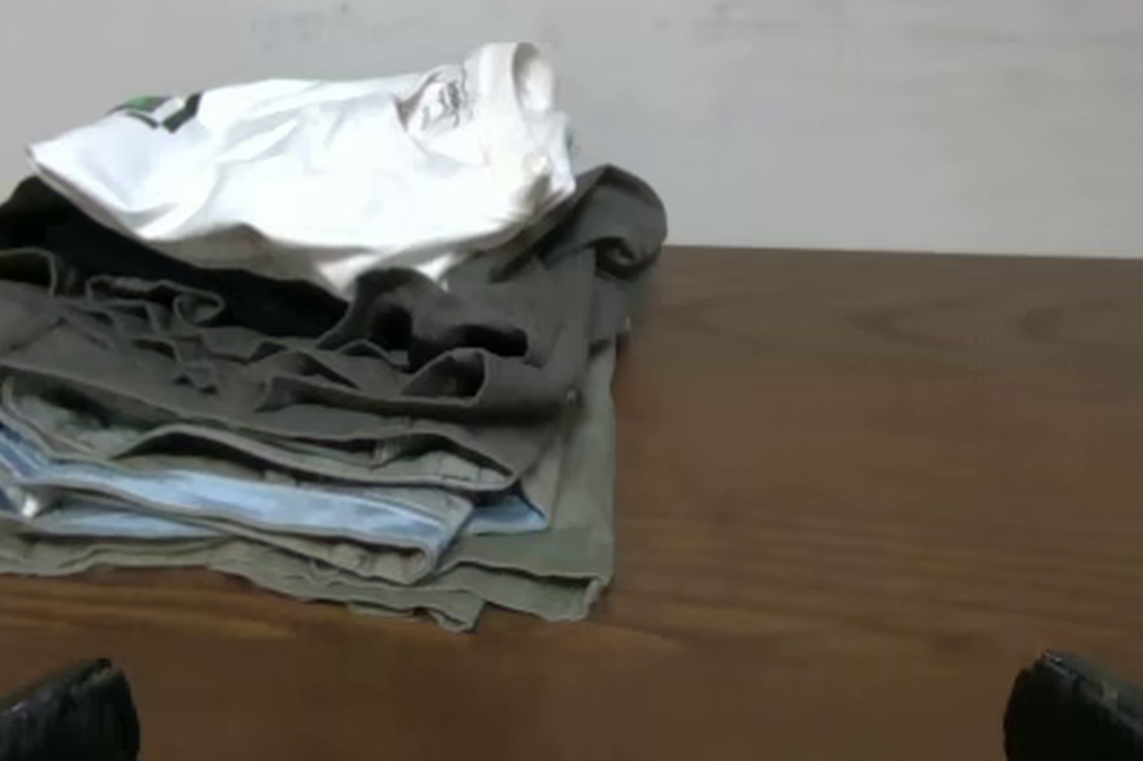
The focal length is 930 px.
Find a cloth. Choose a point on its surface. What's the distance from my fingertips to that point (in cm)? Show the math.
Where the fingertips would meet: at (568, 702), depth ≈ 9.5 cm
Cloth: at (320, 183), depth ≈ 36.7 cm
Ahead = object depth − fingertip depth = 36.7 − 9.5 = 27.2 cm
Right of the fingertips ≈ -10.1 cm
Down from the fingertips ≈ -11.0 cm
Total distance = √(ahead² + right² + down²) = √(27.2² + (-10.1)² + (-11.0)²) = 31.0 cm
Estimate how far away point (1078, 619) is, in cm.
33.5
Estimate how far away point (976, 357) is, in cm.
50.0
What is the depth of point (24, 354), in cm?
34.0
